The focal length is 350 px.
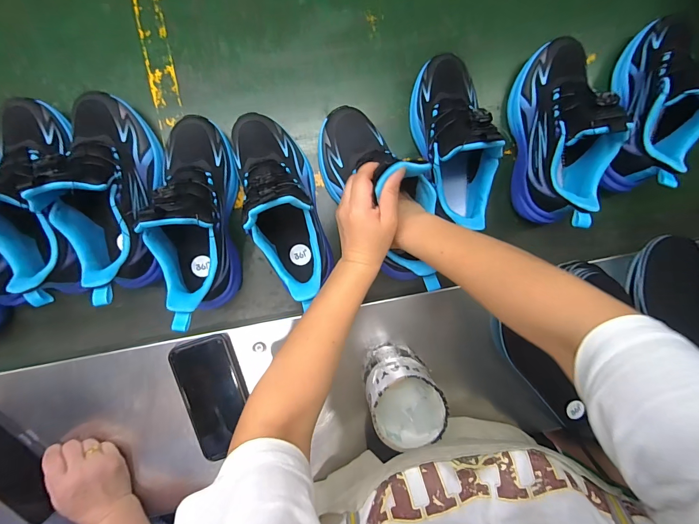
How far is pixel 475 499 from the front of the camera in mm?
223

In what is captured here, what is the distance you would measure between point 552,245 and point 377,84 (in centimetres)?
34.6

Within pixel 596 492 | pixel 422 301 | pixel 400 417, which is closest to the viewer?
pixel 596 492

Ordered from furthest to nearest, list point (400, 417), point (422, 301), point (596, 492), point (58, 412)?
point (422, 301) → point (58, 412) → point (400, 417) → point (596, 492)

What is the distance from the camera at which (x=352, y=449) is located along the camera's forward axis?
48.0 centimetres

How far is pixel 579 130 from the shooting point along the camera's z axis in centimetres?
38.9

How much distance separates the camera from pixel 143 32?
1.499 ft

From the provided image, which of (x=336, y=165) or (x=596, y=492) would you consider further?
(x=336, y=165)

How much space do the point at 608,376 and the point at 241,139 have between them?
0.422 meters

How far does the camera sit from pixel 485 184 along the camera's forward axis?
1.366 ft

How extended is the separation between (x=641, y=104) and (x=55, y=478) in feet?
2.808

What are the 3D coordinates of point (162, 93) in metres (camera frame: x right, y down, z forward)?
(-0.251, -0.226, 0.464)

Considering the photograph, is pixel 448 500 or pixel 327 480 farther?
pixel 327 480

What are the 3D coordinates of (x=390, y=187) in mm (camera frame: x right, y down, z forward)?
(41, -76, 348)

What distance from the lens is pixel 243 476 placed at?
247mm

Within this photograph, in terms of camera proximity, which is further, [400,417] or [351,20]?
[351,20]

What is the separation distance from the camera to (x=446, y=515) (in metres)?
0.222

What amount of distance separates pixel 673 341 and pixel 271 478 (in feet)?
0.898

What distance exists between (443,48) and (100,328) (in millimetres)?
609

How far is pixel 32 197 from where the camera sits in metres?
0.338

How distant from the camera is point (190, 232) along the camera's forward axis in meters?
0.458

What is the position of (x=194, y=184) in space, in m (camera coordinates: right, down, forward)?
(-0.177, -0.089, 0.394)
